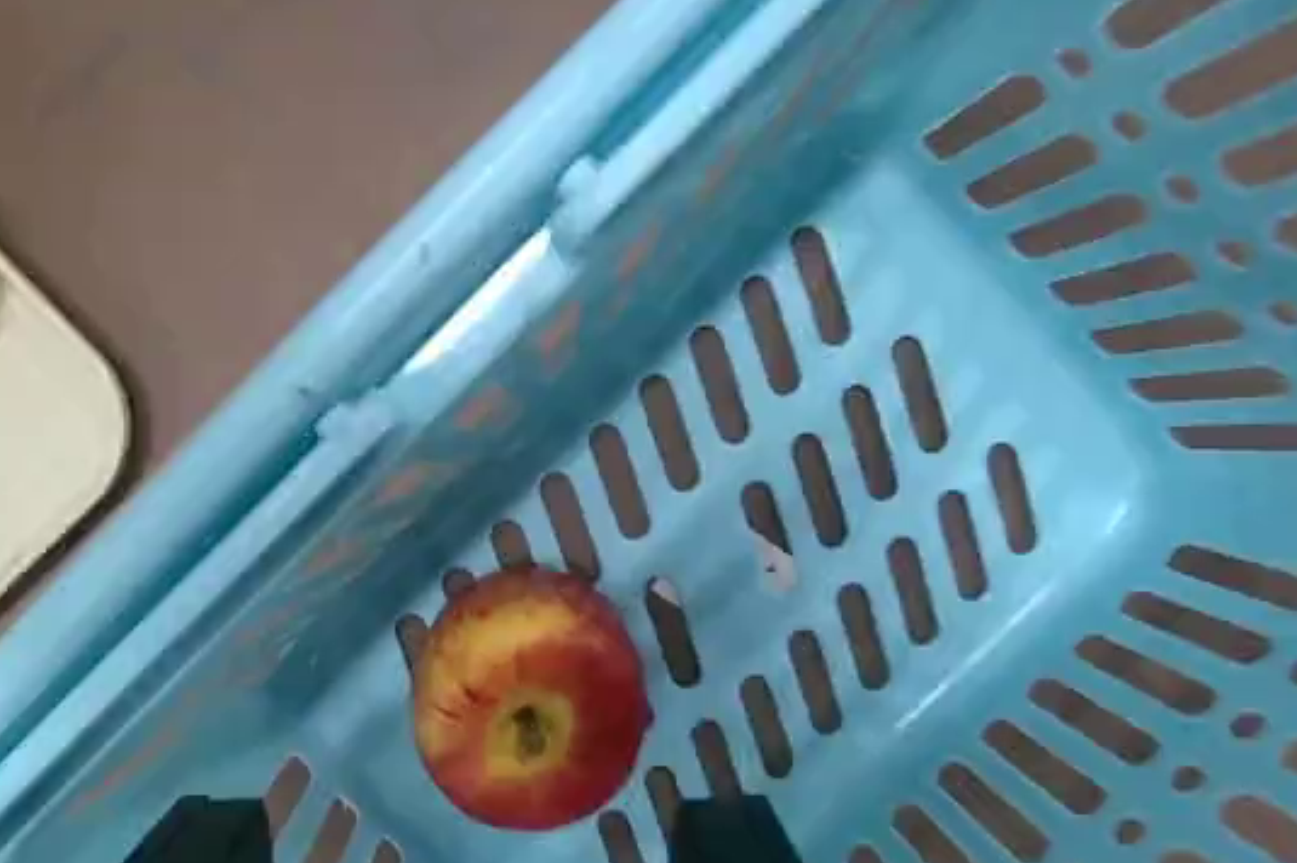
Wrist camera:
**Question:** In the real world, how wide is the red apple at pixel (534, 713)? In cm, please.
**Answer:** 6.2 cm.

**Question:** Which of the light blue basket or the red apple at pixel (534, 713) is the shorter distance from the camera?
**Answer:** The red apple.

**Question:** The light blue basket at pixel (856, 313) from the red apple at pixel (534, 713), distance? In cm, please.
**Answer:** 16.0 cm.

